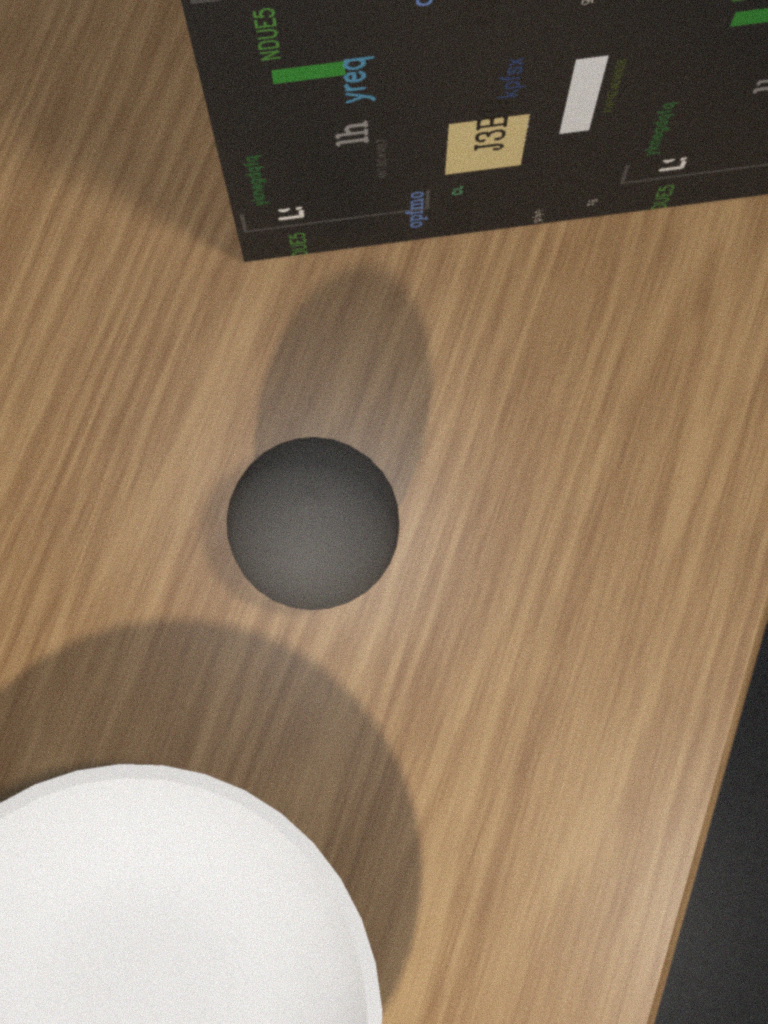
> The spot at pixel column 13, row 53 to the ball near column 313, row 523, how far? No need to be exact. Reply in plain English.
Straight line: 7 inches.
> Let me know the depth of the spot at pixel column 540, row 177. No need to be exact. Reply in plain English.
13 inches from the camera.
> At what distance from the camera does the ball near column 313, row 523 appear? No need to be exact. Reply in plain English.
That's 12 inches.
